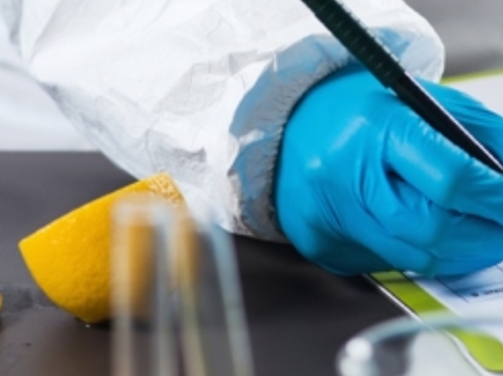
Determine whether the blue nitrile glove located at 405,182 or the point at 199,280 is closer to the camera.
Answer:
the point at 199,280
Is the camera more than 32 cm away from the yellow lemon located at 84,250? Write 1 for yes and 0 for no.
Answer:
1
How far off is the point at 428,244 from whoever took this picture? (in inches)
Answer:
around 30 in
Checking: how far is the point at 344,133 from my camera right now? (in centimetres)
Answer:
around 78 cm
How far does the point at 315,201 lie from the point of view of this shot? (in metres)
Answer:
around 0.79 m
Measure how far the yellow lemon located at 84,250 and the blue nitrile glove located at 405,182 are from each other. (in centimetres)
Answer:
around 12 cm
